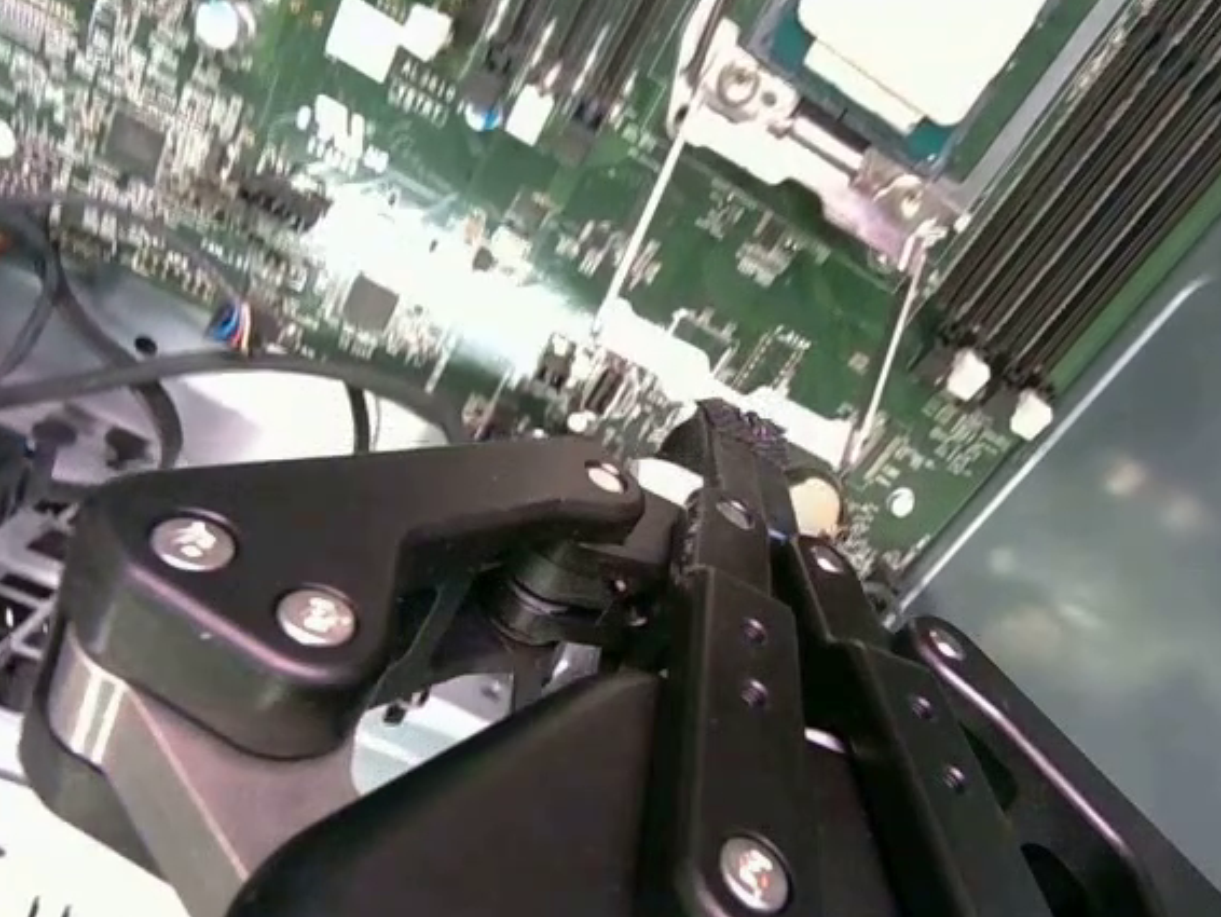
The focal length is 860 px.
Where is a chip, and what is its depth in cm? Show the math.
Position in the image: (136, 143)
Edge pixels: (125, 173), (142, 122)
Apparent span = √((142 - 125)² + (173 - 122)²) = 54 px
Actual span ≈ 1.2 cm
Distance = focal length · actual span / apparent span = 860 · 1.2 / 54 = 19.1 cm
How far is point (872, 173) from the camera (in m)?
0.19
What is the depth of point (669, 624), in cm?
9.7
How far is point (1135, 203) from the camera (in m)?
0.20
